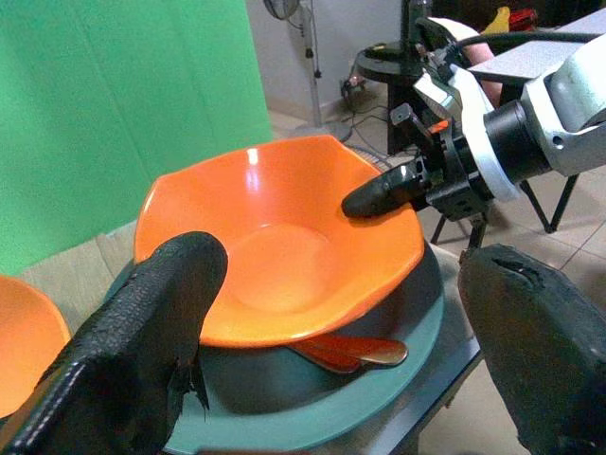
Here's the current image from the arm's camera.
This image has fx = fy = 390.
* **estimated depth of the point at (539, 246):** 49.5 in
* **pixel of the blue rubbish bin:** Not visible
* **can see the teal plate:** Yes
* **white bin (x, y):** No white bin visible
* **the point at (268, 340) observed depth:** 7.7 in
